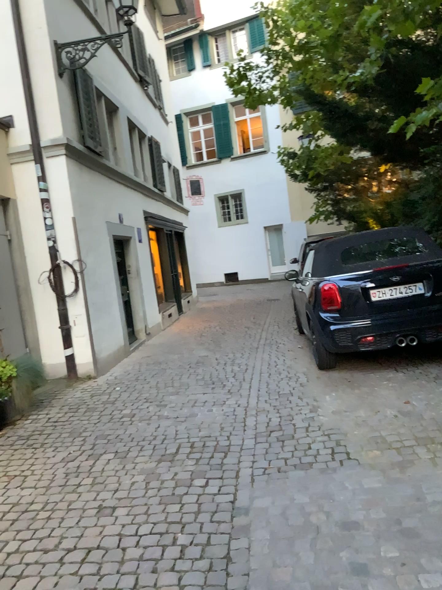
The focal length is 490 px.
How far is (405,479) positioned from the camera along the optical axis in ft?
8.95

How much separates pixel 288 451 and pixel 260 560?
1.15 metres

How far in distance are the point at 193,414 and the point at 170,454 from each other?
0.84m

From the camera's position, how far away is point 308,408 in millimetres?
4133

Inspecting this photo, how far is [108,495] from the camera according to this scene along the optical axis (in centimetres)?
297

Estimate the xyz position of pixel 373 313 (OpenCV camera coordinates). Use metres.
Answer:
(1.54, 0.25, 4.95)

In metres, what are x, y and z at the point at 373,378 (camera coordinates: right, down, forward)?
(1.45, 0.84, 4.66)

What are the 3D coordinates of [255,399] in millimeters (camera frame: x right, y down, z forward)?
(332, 1027, 4594)

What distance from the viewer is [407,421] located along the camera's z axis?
3.52 meters

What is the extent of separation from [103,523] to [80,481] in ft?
2.00

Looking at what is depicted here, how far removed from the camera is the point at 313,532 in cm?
234

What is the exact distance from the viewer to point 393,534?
2.24 meters

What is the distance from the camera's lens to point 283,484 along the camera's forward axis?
2.87 metres

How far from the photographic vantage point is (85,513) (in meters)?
2.78

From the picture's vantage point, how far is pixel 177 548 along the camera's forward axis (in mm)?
2375
